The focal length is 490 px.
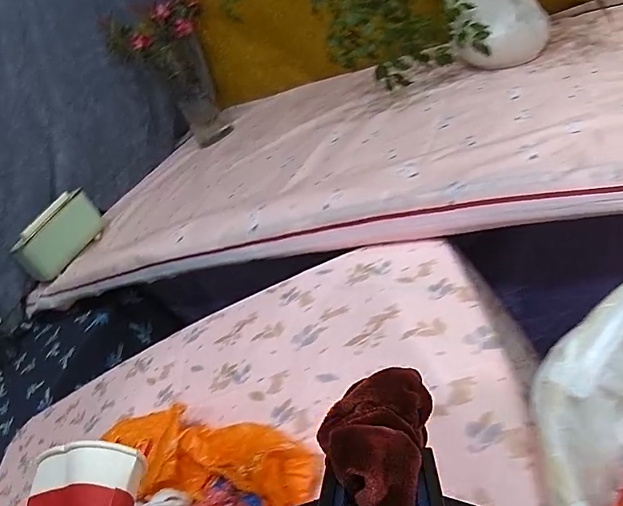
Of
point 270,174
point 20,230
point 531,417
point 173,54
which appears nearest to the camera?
point 531,417

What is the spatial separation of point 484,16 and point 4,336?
1147 millimetres

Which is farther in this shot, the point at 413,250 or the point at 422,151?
the point at 422,151

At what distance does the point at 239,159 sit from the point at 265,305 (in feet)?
1.584

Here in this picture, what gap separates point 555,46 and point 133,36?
35.27 inches

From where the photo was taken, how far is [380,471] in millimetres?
100

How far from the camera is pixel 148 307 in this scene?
925 millimetres

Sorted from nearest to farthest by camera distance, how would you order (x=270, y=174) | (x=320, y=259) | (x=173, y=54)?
1. (x=320, y=259)
2. (x=270, y=174)
3. (x=173, y=54)

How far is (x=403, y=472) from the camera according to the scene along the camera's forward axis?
0.099 meters

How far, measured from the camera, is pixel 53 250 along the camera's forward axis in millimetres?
944

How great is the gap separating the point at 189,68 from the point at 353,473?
123.9cm

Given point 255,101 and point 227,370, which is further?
point 255,101

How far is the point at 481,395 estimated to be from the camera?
290 millimetres

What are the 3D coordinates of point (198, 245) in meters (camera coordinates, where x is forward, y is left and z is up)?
(0.647, 0.150, 0.013)

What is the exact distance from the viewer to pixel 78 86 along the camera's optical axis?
3.673 ft

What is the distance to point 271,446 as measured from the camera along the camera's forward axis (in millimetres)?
322

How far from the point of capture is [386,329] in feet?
1.278

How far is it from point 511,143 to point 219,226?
1.214ft

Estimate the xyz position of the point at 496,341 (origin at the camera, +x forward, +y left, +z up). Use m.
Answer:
(0.336, -0.133, -0.062)

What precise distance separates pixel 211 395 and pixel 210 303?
503 millimetres

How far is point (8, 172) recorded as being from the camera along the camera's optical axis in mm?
1000

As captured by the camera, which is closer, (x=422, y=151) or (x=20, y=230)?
(x=422, y=151)

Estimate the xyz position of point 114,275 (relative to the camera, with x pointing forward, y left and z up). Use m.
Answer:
(0.782, 0.329, -0.027)
